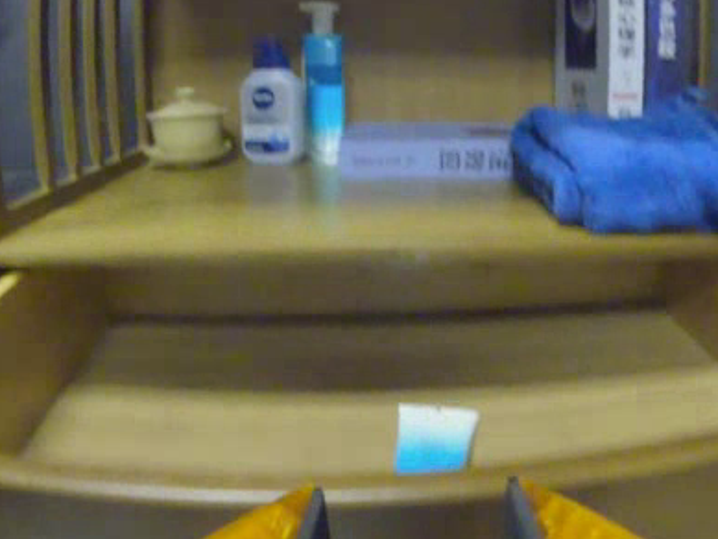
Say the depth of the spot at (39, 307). The spot at (39, 307) appears at a camera distance of 376 mm.
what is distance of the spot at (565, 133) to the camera Relative to the camera, the spot at (565, 133) sits at a depth of 383 mm.
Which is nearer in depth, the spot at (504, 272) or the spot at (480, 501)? Of the spot at (504, 272) and the spot at (480, 501), the one in front from the camera's view is the spot at (480, 501).
